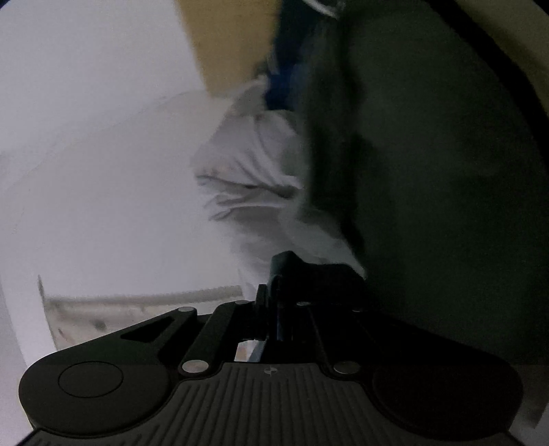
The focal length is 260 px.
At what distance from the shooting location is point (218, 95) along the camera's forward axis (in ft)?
3.518

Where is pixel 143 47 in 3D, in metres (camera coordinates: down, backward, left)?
(-0.637, -0.639, 0.460)

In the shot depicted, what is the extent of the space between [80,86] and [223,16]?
71.4cm

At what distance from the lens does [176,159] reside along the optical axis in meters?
1.097

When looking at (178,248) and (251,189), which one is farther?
(178,248)

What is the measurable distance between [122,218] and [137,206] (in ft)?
0.346

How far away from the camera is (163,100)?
106.3 centimetres

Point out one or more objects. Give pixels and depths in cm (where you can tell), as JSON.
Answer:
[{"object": "dark green fabric garment", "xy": [429, 172]}, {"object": "pale grey crumpled clothing", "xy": [246, 164], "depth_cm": 61.9}]

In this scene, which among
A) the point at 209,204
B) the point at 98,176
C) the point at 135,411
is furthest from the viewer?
the point at 98,176

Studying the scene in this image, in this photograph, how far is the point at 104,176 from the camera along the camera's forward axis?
1.076 m

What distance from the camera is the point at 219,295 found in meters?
1.148

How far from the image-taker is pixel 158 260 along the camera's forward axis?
1.125 m

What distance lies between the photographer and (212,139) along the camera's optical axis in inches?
24.97

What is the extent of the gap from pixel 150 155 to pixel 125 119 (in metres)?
0.264

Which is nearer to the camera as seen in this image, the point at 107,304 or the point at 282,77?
the point at 282,77

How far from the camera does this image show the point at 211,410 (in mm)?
44

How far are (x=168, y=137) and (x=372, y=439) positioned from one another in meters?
1.268

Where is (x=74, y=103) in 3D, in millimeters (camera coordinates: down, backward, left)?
(-609, -839, 961)
